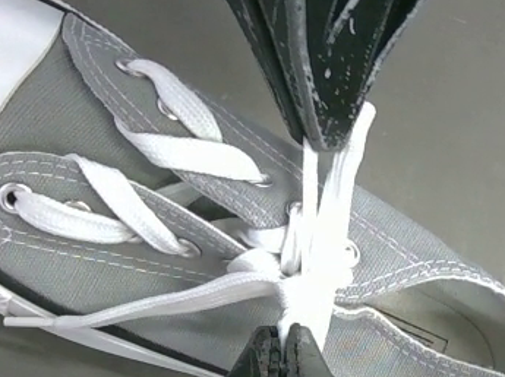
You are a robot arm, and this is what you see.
Lining my fingers up with the shoe at pixel x=46, y=168 takes a sideways move of 2.5 inches left.
The shoe at pixel x=46, y=168 lies ahead of the gripper tips, along the gripper axis, by 1.5 inches.
